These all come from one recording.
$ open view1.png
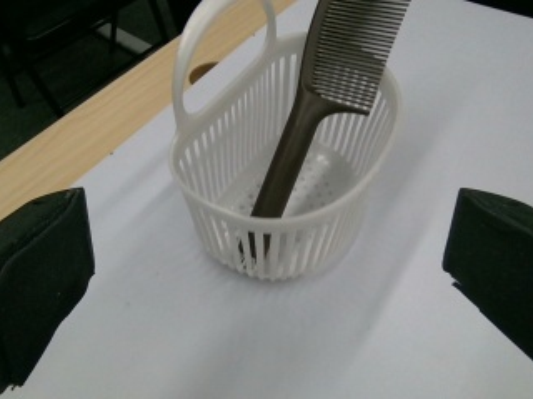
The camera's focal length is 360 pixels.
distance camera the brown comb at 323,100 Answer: It's about 0.205 metres away.
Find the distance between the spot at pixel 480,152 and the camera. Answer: Somewhere near 0.303 metres.
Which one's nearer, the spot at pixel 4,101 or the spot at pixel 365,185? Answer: The spot at pixel 365,185.
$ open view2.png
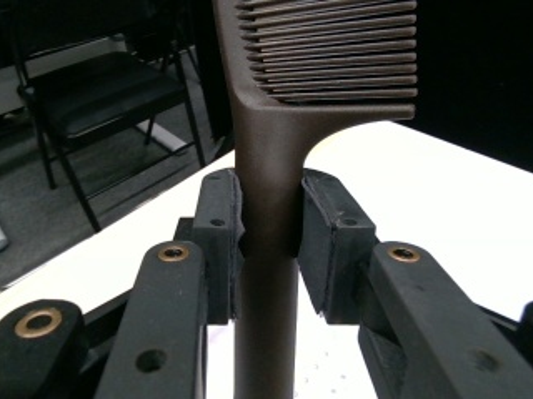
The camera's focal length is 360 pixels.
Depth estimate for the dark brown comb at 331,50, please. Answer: Maybe 0.092 metres.
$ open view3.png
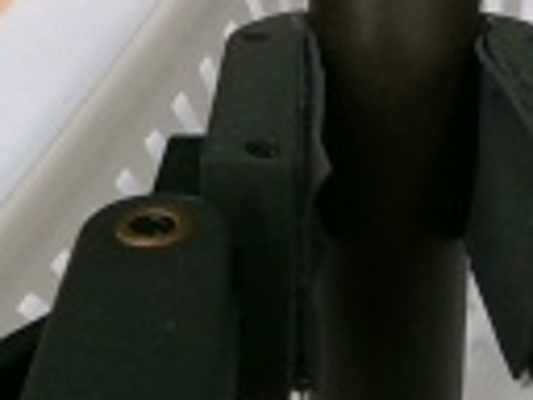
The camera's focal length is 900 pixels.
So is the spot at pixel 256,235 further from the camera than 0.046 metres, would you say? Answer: Yes
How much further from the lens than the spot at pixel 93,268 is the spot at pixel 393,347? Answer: 0.034 metres more distance.
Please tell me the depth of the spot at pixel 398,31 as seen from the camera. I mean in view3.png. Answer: It's about 0.093 metres away.
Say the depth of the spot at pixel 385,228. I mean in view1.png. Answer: Estimated at 0.261 metres.
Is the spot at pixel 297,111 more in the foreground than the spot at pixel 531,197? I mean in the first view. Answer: Yes
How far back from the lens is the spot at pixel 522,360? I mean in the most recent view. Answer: Close to 0.086 metres.
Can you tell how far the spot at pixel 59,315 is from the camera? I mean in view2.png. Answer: It's roughly 0.059 metres from the lens.
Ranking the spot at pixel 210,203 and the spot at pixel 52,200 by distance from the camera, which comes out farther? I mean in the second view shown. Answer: It would be the spot at pixel 52,200.
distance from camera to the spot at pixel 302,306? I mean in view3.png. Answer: Roughly 0.085 metres from the viewpoint.
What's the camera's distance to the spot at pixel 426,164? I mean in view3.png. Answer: 0.098 metres.
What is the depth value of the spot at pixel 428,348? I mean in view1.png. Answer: I'd estimate 0.215 metres.
